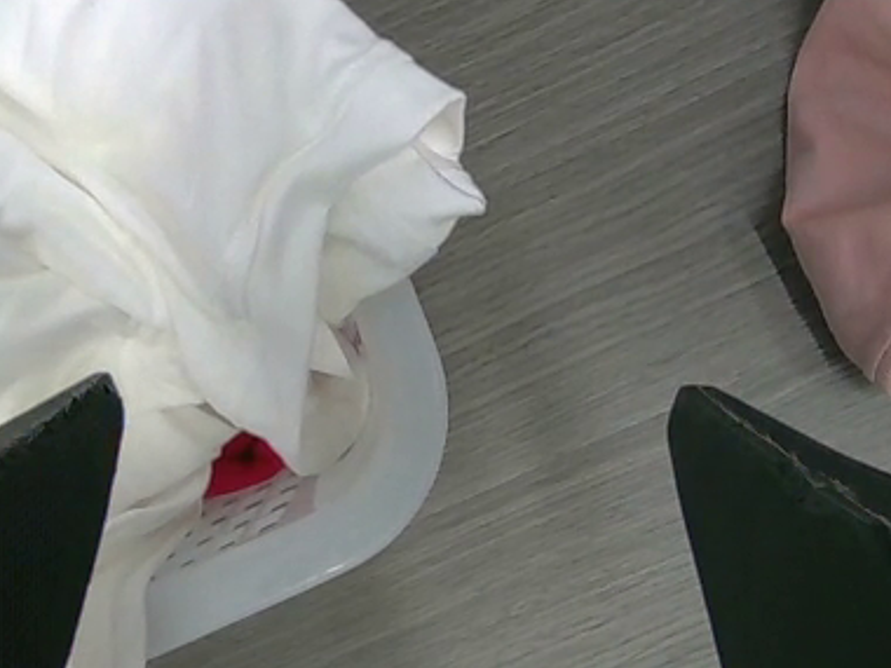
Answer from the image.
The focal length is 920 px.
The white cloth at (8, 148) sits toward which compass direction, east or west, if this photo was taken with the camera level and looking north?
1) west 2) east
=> 1)
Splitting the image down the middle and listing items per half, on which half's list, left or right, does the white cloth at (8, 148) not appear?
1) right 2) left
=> 1)
